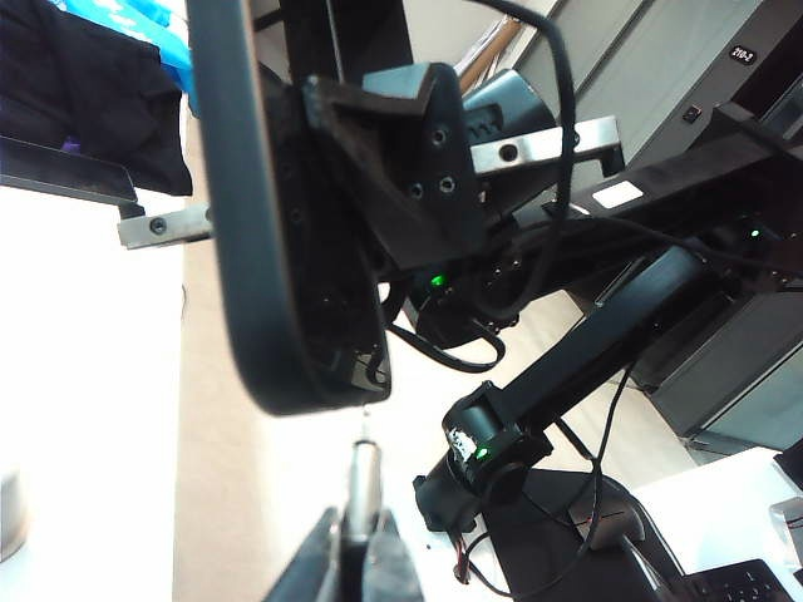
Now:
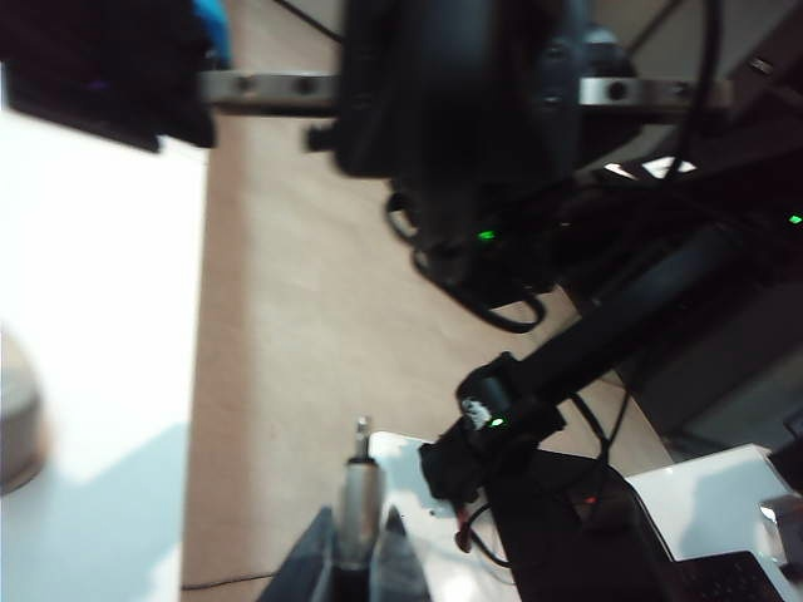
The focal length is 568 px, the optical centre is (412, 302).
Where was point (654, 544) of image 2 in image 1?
[662, 559]
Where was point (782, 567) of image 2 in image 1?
[796, 573]
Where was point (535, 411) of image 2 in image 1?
[519, 439]
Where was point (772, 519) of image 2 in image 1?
[783, 524]
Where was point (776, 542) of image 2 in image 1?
[788, 547]
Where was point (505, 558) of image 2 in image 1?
[505, 588]
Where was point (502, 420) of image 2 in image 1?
[487, 450]
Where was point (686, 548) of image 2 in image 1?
[698, 559]
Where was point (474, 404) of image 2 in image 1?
[460, 435]
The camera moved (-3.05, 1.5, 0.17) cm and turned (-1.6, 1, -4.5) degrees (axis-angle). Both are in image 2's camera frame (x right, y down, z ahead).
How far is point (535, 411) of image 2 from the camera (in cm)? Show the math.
Match in image 1: (519, 439)
Lens distortion: small
With the camera's turn undone = (519, 439) rotated by (1.6, -1, 4.5) degrees = (498, 429)
Disparity in x = 498 - 535 = -37 px
Pixels from centre = 498 - 412 = 86 px
Depth = (focal length * move right - pixels from centre * move ahead) / disparity = (568 * (-3.05) - 86 * 0.17) / (-37) = (-1732.4 - 14.62) / (-37) = -1747.02 / (-37) = 47.2 cm
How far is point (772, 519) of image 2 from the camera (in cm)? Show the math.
Match in image 1: (783, 524)
Lens distortion: small
With the camera's turn undone = (783, 524) rotated by (1.6, -1, 4.5) degrees = (748, 531)
Disparity in x = 748 - 772 = -24 px
Pixels from centre = 748 - 412 = 336 px
Depth = (focal length * move right - pixels from centre * move ahead) / disparity = (568 * (-3.05) - 336 * 0.17) / (-24) = (-1732.4 - 57.12) / (-24) = -1789.52 / (-24) = 74.6 cm
